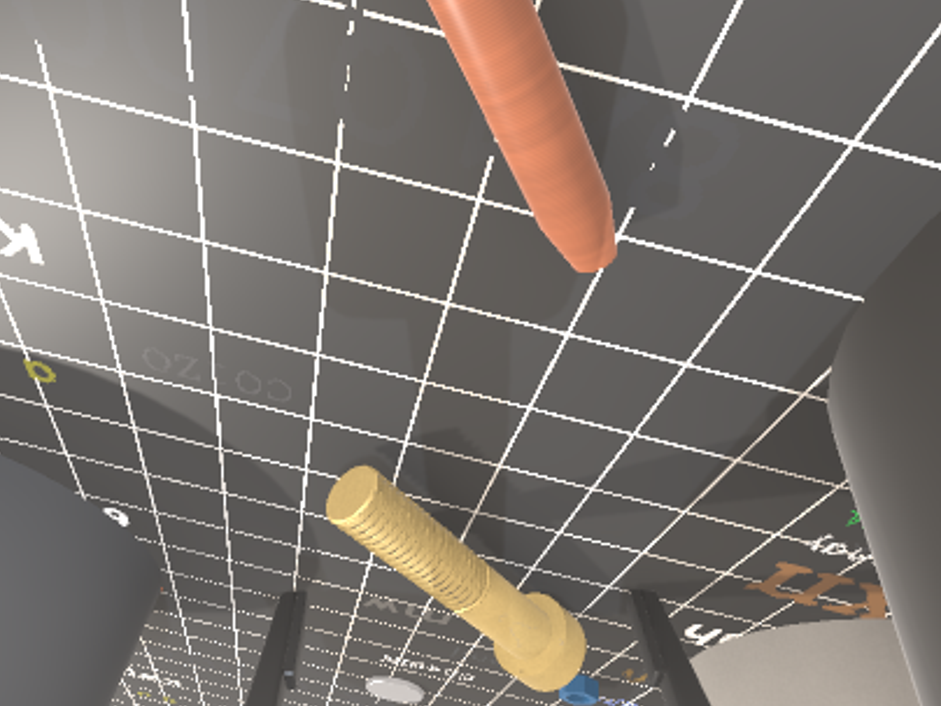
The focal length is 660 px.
Prompt: Looking at the image, how far left or right of the fingertips is the coin?
Response: 0.7 inches left

Prompt: How far to the left or right of where the gripper is pointing is the nut near [581, 690]?
(a) 1.3 inches left
(b) 1.3 inches right
Response: b

Prompt: In which lateral direction, left or right, does pixel [264, 436] sit relative to the gripper?
(a) right
(b) left
Response: b

Prompt: I need to know which of the plug and the bolt is closer to the gripper fingertips.
(a) the bolt
(b) the plug
Response: a

